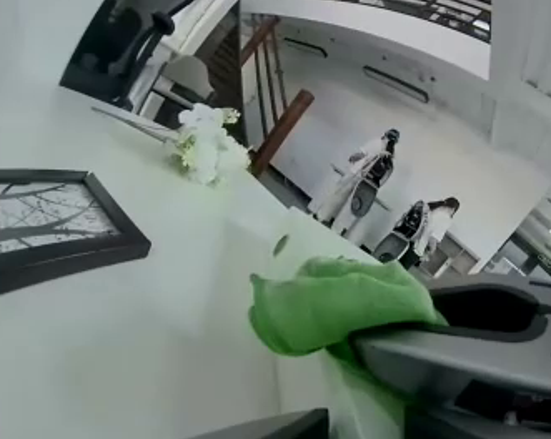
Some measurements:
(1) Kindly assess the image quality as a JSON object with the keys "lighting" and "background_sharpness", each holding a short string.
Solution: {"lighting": "bright", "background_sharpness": "somewhat soft"}
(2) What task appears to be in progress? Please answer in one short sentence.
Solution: The gripper appears to be wiping a pale surface with a green cloth.
(3) Estimate the true distance between the point near (333, 305) and point (465, 117). (Unit: cm) Digits only.
Solution: 418.8
(4) Estimate how far from the lens the point near (333, 305) is. (Unit: cm) Digits only.
Solution: 9.5
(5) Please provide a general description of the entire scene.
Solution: A gripper holds a crumpled green cloth over a pale, smooth surface on which white flowers and a dark-framed picture of bare branches are placed. In the background, two people in light clothing with dark gear on their backs stand in a large room with pale walls. The view is tilted, so the room appears at an angle.
(6) Point (465, 117) — depth (cm)? Digits only.
Solution: 296.3
(7) Out of point (380, 399) and point (240, 241), which is closer in?
Solution: point (380, 399)
